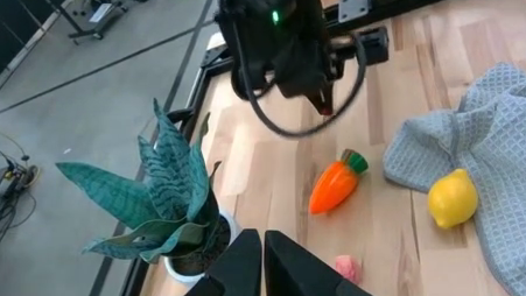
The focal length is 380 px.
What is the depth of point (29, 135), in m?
3.358
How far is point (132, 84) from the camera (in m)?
2.946
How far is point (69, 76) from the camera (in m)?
3.782
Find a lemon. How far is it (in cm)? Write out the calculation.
Position in the image: (453, 194)
Opposite edges: (440, 178), (464, 221)
Apparent size = √((464 - 440)² + (221 - 178)²) = 49 px
Actual size ≈ 4.6 cm
Distance from the camera = focal length · actual size / apparent size = 380 · 4.6 / 49 = 35.7 cm
